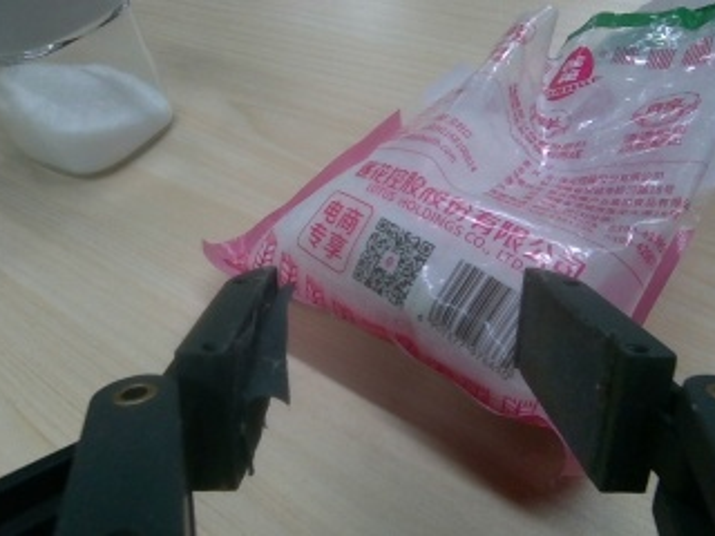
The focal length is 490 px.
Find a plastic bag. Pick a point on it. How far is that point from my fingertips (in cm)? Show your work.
Where the fingertips would meet: at (392, 296), depth ≈ 11.2 cm
Plastic bag: at (550, 173), depth ≈ 16.7 cm
Forward = object depth - fingertip depth = 16.7 - 11.2 = 5.5 cm
Right of the fingertips ≈ 5.9 cm
Down from the fingertips ≈ -3.9 cm
Straight-line distance = sqrt(forward^2 + right^2 + down^2) = sqrt(5.5^2 + 5.9^2 + (-3.9)^2) = 9.0 cm
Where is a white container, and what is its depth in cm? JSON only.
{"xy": [54, 59], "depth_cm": 21.0}
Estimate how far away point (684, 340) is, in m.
0.172
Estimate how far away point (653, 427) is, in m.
0.070
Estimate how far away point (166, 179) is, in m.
0.249
